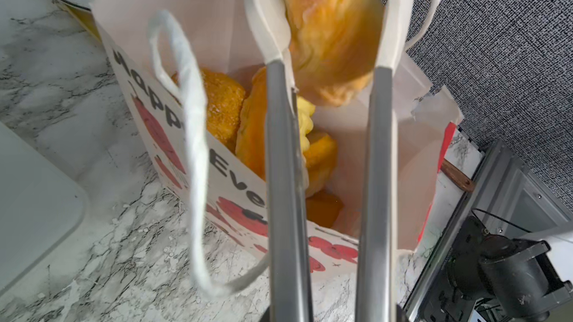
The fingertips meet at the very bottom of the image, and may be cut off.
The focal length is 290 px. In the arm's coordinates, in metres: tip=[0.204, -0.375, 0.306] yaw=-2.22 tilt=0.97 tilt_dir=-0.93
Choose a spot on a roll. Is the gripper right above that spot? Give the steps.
Roll: at (331, 27)
Going straight down, the gripper lands at: (238, 307)
Offset right in the image ≈ -0.009 m, ignoring height (the point only appears right of the landing spot because of the viewpoint)
Offset up in the image ≈ 0.095 m
Image right, in the arm's axes = (cos(yaw), sin(yaw)) = (cos(-2.22), sin(-2.22)) = (-0.605, -0.797)
Image up, in the arm's axes = (-sin(yaw), cos(yaw)) = (0.797, -0.605)
Move = offset right × image right + offset up × image up = -0.009 × (-0.605, -0.797) + 0.095 × (0.797, -0.605) = (0.081, -0.050) m
Goal = tip + move = (0.204, -0.375) + (0.081, -0.050) = (0.285, -0.425) m
Distance to move = √(0.081² + (-0.050)²) = 0.095 m
Lined up (within 0.02 m)? 0.095 ≥ 0.02, so no
